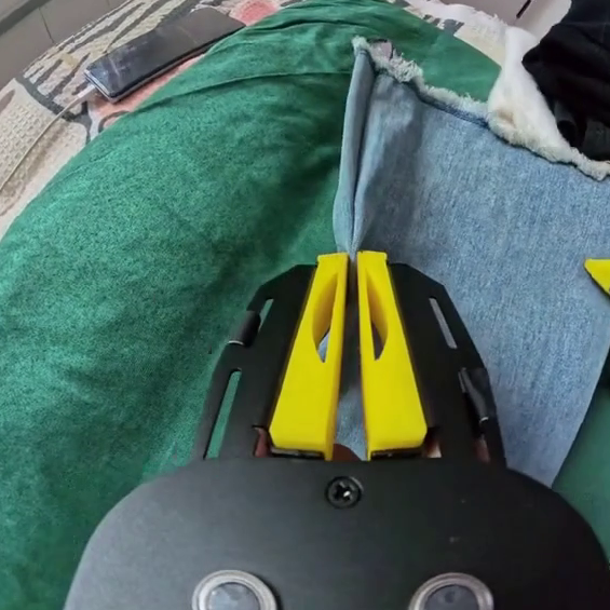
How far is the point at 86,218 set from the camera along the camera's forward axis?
6.41 inches

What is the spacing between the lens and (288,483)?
0.05m

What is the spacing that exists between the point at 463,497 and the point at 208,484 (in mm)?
48

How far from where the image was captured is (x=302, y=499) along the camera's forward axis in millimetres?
51

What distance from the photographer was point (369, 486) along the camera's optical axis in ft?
0.17

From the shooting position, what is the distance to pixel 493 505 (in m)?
0.04

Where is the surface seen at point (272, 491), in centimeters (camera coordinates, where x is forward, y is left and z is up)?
(5.3, 0.7, -3.5)

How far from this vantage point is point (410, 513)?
0.152ft

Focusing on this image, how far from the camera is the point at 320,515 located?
0.159 ft

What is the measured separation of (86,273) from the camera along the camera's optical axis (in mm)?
157

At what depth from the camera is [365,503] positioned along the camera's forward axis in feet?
0.16

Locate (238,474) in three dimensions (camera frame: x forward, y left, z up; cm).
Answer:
(5.6, 1.4, -3.3)

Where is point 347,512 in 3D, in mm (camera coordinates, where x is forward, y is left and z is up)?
(49, -6, -38)
